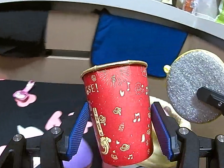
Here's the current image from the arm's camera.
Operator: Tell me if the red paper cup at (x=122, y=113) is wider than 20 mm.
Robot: yes
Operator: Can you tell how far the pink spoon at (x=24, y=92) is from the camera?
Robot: 348 mm
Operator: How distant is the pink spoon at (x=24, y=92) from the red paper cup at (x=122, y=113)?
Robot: 395 mm
